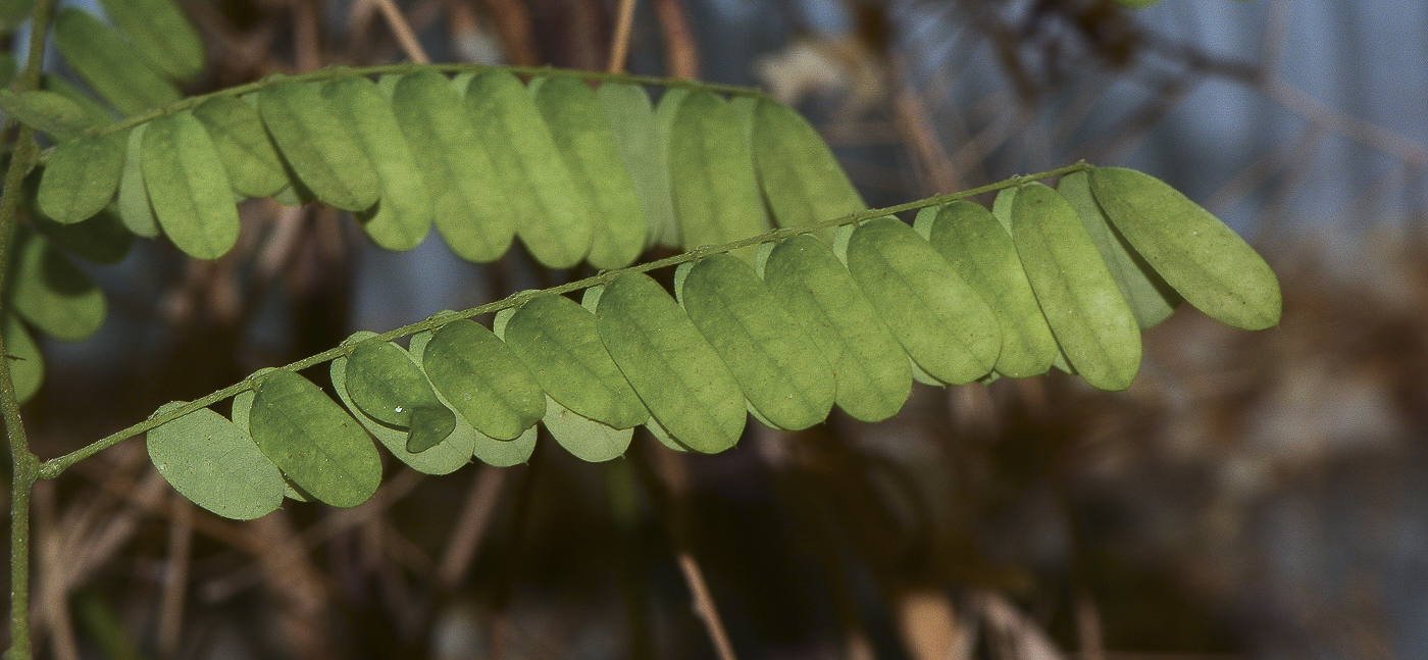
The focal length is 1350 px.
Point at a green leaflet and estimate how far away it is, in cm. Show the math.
Location: (1075, 289)
Endpoints: (1024, 186), (1124, 388)
Size in the image = √((1124 − 1024)² + (388 − 186)²) = 225 px
True size ≈ 2.3 cm
Depth = focal length × true size ÷ size in the image = 1350 × 2.3 ÷ 225 = 13.8 cm
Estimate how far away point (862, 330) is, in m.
0.140
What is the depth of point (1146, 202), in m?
0.139
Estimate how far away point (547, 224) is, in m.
0.158
